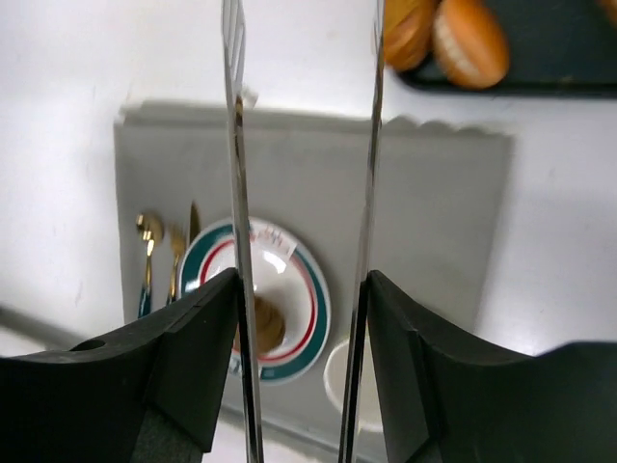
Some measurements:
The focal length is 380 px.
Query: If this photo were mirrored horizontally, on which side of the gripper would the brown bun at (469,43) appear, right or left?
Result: left
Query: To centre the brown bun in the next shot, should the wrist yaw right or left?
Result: right
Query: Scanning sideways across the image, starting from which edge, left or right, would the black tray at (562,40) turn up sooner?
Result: right
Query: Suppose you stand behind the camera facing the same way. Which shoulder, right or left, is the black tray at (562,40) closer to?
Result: right
